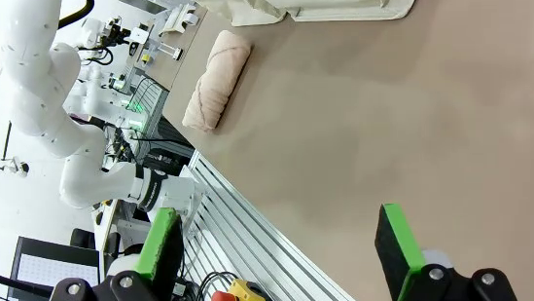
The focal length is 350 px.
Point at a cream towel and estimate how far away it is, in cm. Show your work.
Position in the image: (230, 53)
Endpoints: (196, 128), (237, 36)
Apparent span = √((237 - 196)² + (128 - 36)²) = 101 px
Physical span ≈ 20.7 cm
Depth = focal length · physical span / apparent span = 350 · 20.7 / 101 = 71.7 cm
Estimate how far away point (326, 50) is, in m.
0.518
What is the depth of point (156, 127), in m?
2.053
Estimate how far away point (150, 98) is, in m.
2.140
